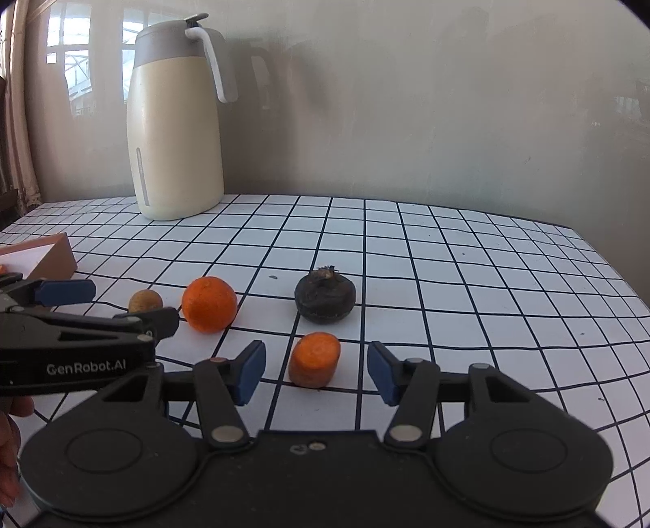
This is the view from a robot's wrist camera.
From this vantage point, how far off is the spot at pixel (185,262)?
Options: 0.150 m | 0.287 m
0.287 m

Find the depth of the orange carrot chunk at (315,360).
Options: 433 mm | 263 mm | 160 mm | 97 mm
160 mm

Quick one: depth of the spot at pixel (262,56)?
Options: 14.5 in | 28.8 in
14.5 in

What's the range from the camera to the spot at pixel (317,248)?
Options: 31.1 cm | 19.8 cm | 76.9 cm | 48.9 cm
31.1 cm

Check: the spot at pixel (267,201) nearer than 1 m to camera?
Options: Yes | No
Yes

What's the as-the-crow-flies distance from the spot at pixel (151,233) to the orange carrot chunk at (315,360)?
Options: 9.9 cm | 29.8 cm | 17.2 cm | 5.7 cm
29.8 cm

